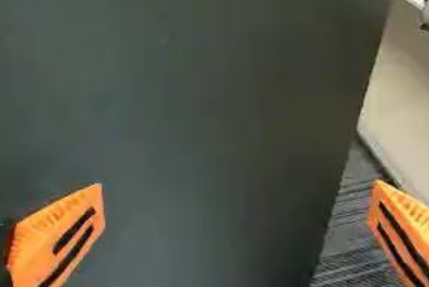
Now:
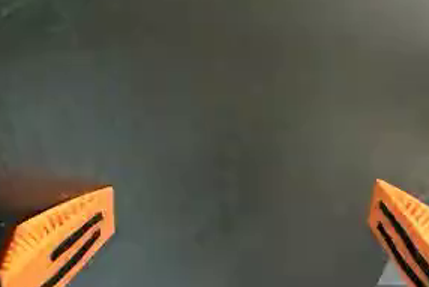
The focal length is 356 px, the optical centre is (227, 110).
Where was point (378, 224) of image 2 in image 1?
on the gripper
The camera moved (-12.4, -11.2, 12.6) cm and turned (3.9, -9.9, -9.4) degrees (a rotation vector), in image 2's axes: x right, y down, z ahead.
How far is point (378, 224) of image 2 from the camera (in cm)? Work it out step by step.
In image 1: it moves with the camera, so can't triangulate
Depth ~ 16.6 cm
